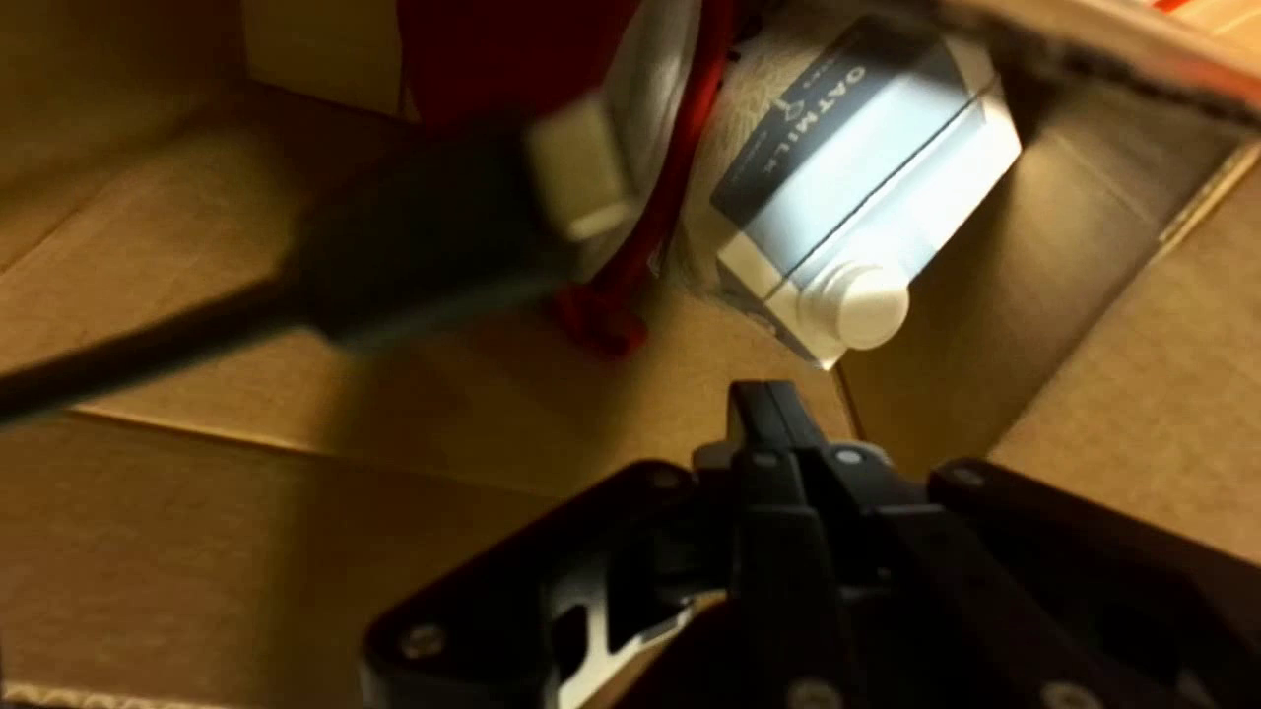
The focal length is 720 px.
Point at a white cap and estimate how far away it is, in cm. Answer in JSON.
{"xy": [855, 303], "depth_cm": 21.1}
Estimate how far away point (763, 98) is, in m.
0.225
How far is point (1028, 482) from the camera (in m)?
0.120
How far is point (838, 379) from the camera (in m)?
0.318
